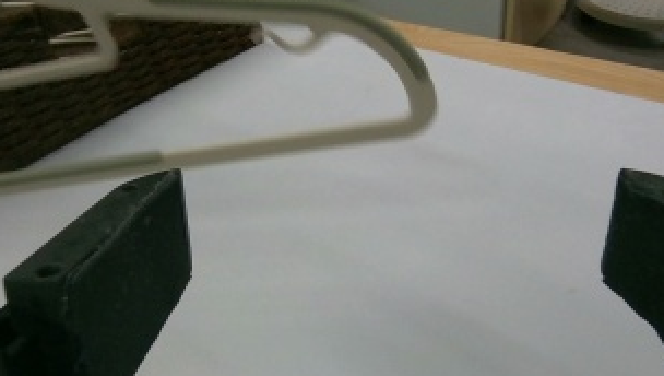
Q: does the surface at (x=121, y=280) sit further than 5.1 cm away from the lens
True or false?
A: true
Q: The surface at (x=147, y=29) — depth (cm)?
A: 45.8 cm
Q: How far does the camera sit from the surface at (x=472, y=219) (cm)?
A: 30.8 cm
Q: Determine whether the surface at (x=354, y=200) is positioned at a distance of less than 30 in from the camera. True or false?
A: true
